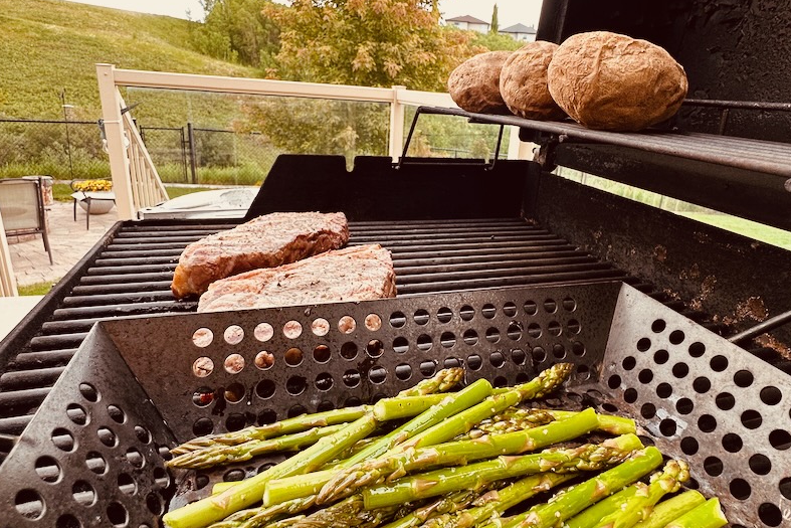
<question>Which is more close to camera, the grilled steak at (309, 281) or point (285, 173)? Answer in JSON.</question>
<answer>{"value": "grilled steak at (309, 281)"}</answer>
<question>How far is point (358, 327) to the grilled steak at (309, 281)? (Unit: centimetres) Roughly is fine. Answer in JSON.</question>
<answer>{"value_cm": 9}</answer>
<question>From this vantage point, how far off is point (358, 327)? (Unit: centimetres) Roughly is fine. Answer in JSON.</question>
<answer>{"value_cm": 43}</answer>
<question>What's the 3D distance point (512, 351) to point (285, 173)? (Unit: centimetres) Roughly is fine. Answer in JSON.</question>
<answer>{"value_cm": 36}</answer>
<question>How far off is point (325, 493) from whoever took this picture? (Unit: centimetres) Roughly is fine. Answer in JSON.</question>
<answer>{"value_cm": 35}</answer>
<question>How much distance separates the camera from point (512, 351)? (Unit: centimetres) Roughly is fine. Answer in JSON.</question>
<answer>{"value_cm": 46}</answer>
